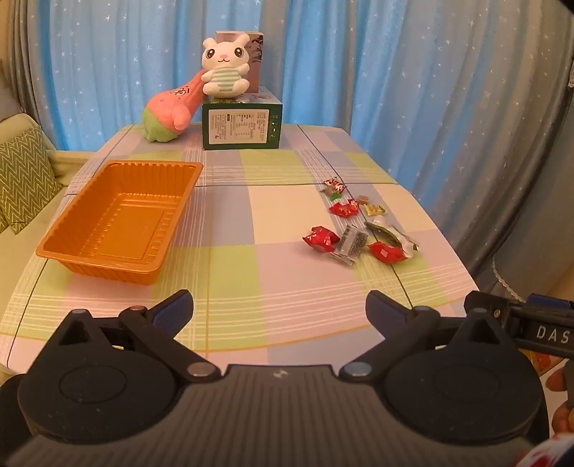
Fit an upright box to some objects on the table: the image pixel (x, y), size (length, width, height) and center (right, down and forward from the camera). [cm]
- red wrapped candy: [323, 240], [4.8, 4.1, 3.1], [5.4, 1.4, 42.2] cm

